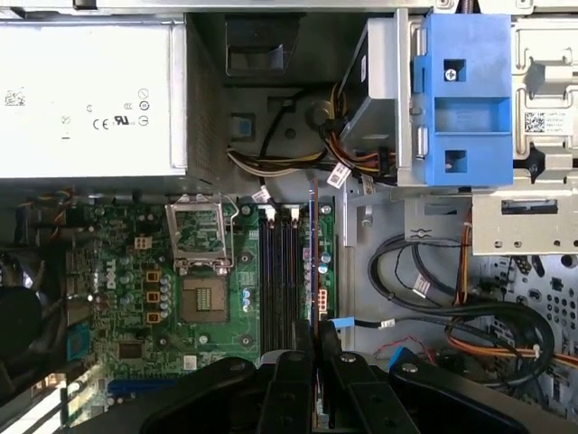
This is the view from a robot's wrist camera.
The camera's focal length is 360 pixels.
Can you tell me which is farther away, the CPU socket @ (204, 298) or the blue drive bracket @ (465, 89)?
The CPU socket
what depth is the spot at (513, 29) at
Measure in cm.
17.7 cm
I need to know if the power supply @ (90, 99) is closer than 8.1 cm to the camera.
No
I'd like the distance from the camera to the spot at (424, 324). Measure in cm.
33.1 cm
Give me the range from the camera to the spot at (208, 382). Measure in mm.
98 mm
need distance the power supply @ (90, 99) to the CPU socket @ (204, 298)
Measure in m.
0.195 m
